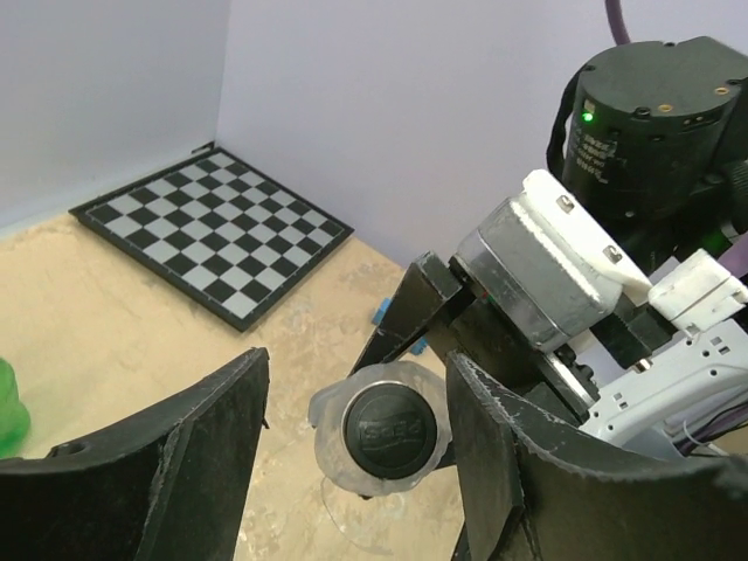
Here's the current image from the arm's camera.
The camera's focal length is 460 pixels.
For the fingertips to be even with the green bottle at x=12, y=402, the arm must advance 10.9 centimetres.
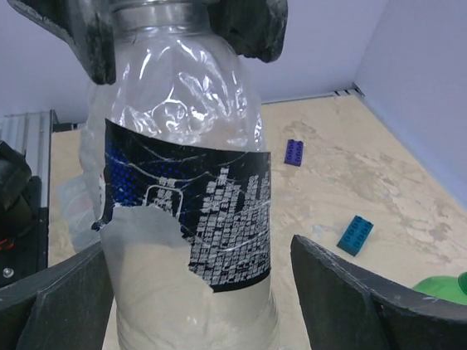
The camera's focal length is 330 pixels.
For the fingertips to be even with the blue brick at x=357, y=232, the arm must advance 21.0 centimetres.
